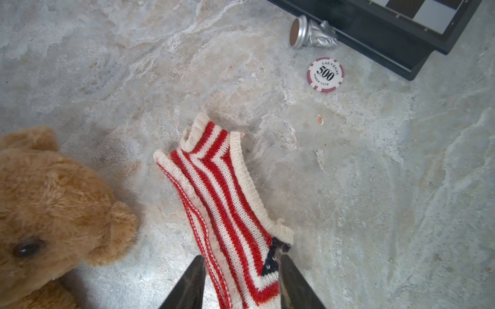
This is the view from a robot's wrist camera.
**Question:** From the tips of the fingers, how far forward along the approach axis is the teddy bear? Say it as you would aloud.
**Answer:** five centimetres

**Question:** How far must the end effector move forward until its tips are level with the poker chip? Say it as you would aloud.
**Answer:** sixteen centimetres

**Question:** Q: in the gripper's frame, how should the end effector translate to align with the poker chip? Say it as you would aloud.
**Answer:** right: ten centimetres; up: nine centimetres

